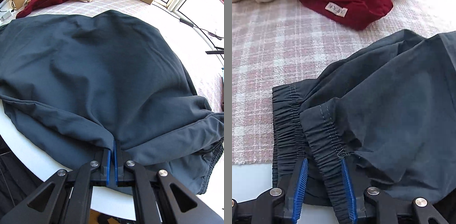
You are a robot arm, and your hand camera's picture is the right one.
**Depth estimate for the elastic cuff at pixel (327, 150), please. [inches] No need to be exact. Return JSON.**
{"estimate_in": 5}

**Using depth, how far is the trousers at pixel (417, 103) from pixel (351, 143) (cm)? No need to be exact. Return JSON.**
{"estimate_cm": 8}

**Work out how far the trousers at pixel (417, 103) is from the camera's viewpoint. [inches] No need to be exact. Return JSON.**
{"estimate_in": 6}

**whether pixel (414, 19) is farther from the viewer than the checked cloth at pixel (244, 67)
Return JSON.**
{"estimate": true}

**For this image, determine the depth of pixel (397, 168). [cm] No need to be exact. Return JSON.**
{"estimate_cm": 13}

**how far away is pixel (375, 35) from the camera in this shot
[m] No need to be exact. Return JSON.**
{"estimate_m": 0.20}

